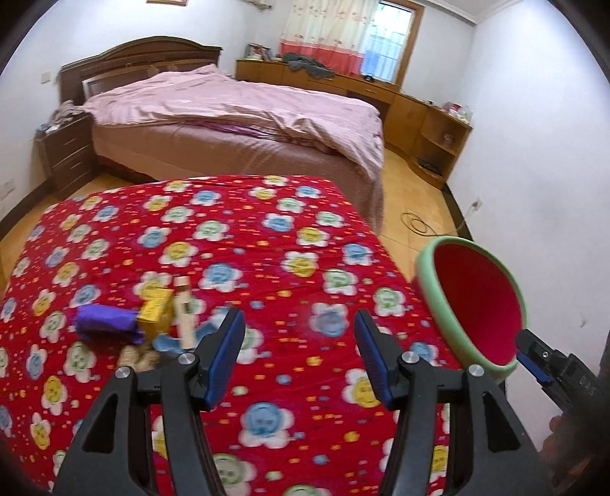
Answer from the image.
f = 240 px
* **depth at the spot at pixel (157, 203) (inches):** 11
* **depth at the spot at pixel (481, 357) (inches):** 7
* **depth at the spot at pixel (375, 86) (inches):** 92
* **depth at the spot at pixel (152, 178) (inches):** 42
* **depth at the spot at pixel (313, 316) (inches):** 8
* **depth at the spot at pixel (323, 235) (inches):** 12
* **distance camera to the spot at pixel (288, 265) (inches):** 10
